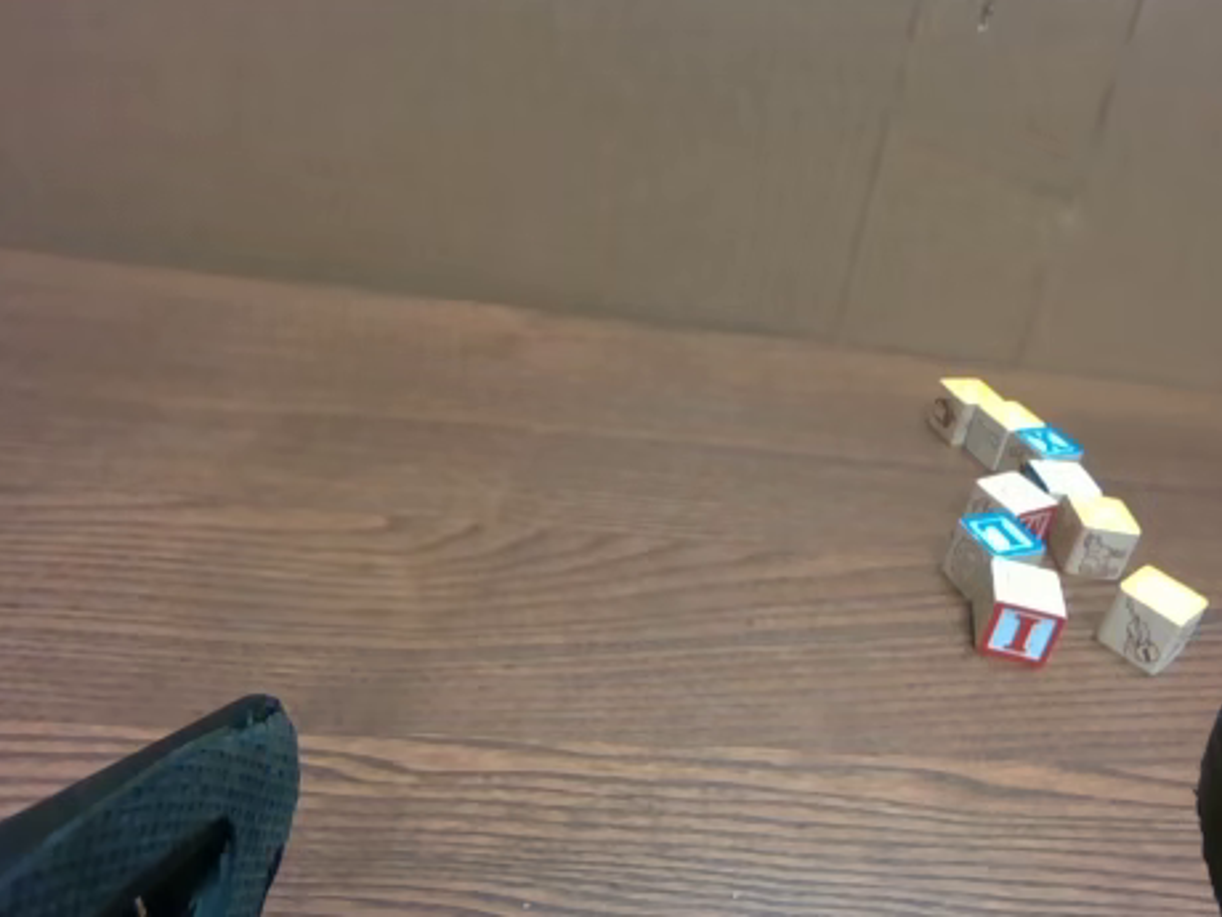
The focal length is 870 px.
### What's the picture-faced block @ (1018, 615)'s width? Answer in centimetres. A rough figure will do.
3 cm

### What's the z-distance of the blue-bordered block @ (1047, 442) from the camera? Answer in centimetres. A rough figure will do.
48 cm

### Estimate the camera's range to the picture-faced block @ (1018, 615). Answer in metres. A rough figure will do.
0.35 m

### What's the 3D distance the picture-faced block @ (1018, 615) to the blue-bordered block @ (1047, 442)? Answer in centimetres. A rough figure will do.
16 cm

